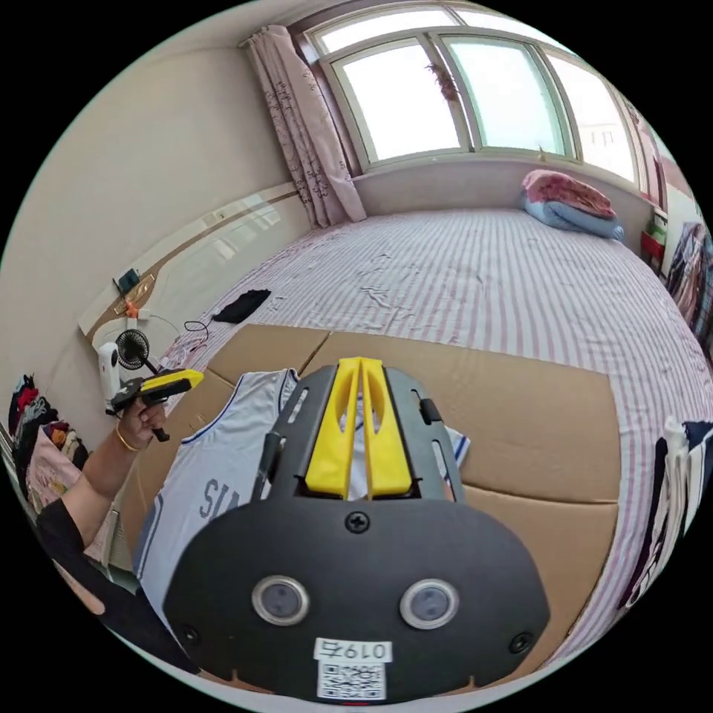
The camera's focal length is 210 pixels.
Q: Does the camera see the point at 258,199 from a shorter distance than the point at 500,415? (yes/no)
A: No.
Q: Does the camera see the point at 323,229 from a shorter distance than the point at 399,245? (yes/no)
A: No.
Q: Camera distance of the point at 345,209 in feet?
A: About 6.3 feet.
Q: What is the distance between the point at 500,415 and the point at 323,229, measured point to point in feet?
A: About 8.1 feet.
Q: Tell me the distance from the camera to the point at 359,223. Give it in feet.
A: About 6.1 feet.
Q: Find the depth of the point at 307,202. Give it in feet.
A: About 6.4 feet.
